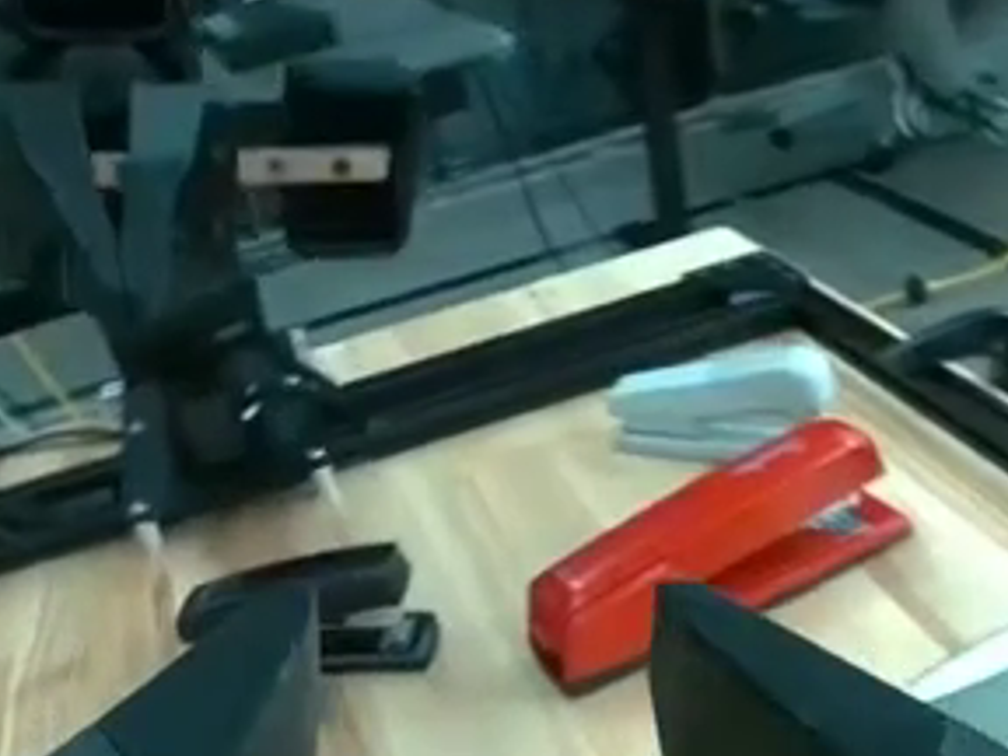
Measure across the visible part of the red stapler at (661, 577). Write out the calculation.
True size ≈ 17.1 cm
Endpoints: (530, 643), (881, 468)
Apparent size = sqrt((881 - 530)^2 + (643 - 468)^2) = 392 px
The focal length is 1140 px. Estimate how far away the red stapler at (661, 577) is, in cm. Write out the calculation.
Depth = focal length * true size / apparent size = 1140 * 17.1 / 392 = 49.7 cm
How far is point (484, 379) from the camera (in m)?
0.71
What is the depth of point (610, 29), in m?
3.59
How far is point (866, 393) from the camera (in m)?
0.61
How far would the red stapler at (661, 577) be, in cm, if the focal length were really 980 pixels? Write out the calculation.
Depth = focal length * true size / apparent size = 980 * 17.1 / 392 = 42.8 cm
